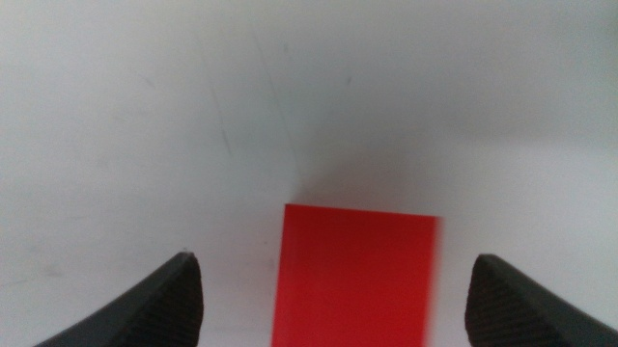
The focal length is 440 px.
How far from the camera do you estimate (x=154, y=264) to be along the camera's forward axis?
0.546 feet

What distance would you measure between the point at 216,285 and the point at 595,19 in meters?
0.191

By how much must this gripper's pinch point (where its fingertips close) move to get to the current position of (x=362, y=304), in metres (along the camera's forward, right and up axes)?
(0.035, 0.014, -0.013)

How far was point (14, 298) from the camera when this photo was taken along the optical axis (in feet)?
0.536

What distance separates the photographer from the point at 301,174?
17.2cm

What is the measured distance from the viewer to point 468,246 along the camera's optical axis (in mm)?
176

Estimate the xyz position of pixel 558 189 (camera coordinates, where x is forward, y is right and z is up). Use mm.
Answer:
(179, 105, -6)

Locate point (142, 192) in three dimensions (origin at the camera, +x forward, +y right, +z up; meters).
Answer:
(0.168, -0.061, -0.006)

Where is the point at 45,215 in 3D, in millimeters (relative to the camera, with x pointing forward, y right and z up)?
(165, -97, -15)

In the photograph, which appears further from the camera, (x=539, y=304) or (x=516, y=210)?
(x=516, y=210)

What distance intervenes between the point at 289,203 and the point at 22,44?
0.119 meters

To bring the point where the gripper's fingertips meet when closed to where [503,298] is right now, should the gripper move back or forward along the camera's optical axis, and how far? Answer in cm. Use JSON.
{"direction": "back", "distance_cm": 2.0}

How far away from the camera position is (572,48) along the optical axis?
18.3cm

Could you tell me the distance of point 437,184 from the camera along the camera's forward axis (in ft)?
0.579

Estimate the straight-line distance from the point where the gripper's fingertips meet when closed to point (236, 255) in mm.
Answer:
59

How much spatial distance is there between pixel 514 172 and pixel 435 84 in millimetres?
48

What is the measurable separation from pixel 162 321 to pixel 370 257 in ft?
0.273

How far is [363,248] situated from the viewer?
0.157 m

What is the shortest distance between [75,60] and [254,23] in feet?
0.230

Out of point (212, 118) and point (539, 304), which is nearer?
point (539, 304)

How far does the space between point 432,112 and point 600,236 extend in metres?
0.086

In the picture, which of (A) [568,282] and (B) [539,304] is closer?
(B) [539,304]

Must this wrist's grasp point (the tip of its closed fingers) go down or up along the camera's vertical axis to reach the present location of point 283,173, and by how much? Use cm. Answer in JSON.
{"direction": "up", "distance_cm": 3.3}

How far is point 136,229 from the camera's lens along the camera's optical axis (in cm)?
16.7

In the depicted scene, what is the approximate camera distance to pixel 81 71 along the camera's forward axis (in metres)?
0.169
